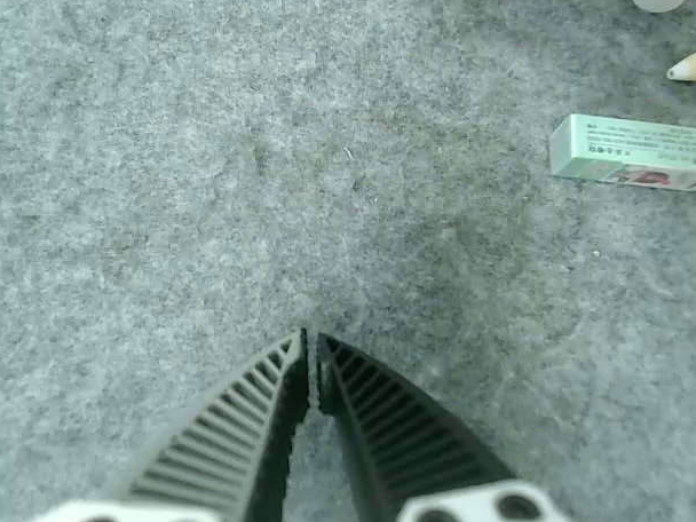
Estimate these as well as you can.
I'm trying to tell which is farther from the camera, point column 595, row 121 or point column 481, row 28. Point column 481, row 28.
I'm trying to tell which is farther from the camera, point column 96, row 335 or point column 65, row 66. Point column 65, row 66.
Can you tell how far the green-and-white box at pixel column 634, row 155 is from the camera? Approximately 167 millimeters.
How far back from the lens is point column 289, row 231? Approximately 168 millimeters.
